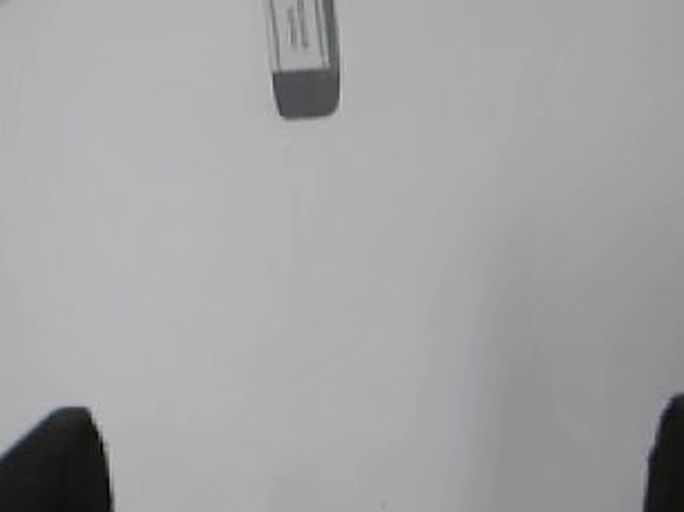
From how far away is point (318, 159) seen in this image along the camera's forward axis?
11.82 inches

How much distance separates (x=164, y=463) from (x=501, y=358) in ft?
0.317

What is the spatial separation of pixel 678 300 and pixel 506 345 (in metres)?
0.048

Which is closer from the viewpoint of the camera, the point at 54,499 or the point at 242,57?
the point at 54,499

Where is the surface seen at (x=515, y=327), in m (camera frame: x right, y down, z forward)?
(0.047, 0.019, 0.296)

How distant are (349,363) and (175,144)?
7.7 centimetres

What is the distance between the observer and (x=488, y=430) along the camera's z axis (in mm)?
296

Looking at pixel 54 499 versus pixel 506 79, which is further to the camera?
pixel 506 79

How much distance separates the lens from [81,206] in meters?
0.305

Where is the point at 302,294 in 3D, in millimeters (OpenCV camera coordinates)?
(-11, 10, 300)

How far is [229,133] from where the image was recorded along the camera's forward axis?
302mm

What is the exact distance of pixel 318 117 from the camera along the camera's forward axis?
0.300 metres

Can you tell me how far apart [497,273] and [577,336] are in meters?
0.028

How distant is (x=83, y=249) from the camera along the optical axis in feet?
1.002

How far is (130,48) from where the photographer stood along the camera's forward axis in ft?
0.999

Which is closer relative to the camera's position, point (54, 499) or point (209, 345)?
point (54, 499)

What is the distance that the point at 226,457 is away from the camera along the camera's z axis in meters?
0.302

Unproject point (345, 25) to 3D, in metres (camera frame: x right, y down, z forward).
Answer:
(0.001, -0.063, 0.300)

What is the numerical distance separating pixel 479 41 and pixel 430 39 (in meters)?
0.013

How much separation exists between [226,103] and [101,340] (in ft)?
0.241

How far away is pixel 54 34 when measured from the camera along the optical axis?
30.6 cm
